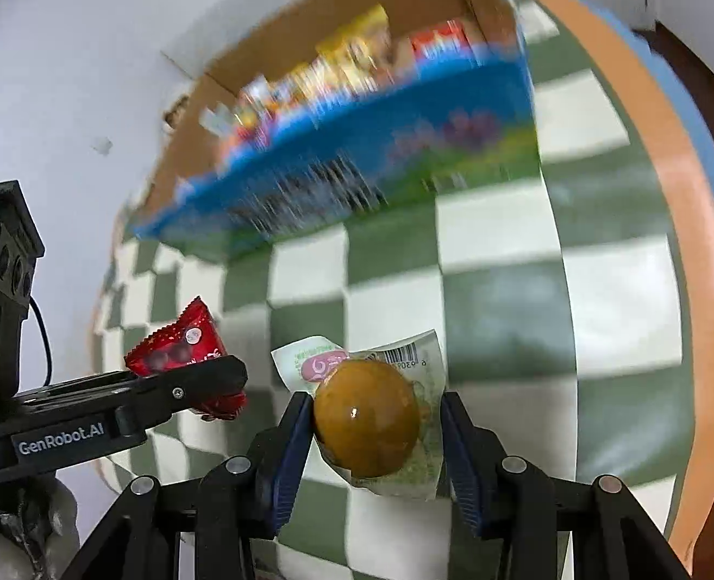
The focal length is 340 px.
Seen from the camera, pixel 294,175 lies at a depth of 8.3 in.
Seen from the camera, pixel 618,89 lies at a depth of 6.3 in.
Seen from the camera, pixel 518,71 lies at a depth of 4.8 in.
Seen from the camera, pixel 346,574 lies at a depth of 6.6 in.
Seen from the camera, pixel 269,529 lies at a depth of 2.4 in.
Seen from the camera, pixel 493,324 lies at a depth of 7.3 in.
